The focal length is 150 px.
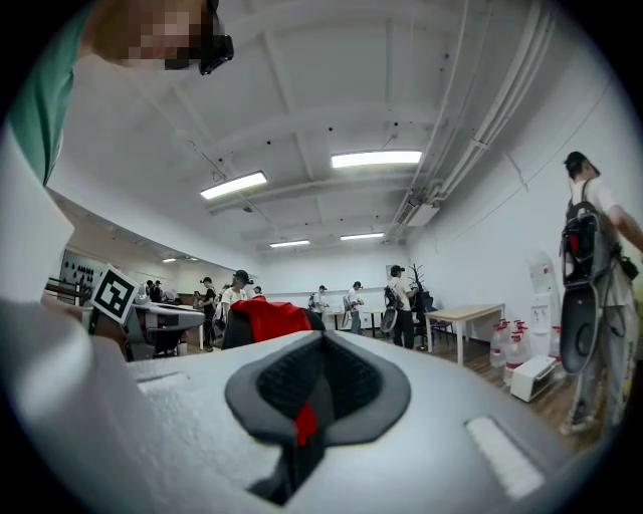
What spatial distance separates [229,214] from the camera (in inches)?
157.45

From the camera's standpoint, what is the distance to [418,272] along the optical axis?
4648mm

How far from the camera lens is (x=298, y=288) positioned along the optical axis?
565.8 centimetres

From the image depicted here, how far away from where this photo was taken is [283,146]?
236.9cm

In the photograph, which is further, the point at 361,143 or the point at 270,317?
the point at 361,143

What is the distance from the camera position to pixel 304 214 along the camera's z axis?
435.9cm

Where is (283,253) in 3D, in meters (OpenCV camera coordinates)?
(-1.579, -0.092, 6.133)

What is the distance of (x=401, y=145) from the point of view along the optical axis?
2322mm

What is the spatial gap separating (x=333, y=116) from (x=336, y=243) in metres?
4.18

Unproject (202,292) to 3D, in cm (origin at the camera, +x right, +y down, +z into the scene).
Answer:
(-479.2, 148.2, 506.5)

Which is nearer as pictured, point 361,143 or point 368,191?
point 361,143

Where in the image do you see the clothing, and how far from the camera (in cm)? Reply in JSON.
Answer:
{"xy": [268, 315], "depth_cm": 40.9}

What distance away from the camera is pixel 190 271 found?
541.8 centimetres

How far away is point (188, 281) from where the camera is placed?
529.7 cm

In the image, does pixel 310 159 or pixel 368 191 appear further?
pixel 368 191

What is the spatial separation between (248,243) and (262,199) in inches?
107.17

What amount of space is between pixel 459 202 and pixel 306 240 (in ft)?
13.29

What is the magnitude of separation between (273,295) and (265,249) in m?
1.91
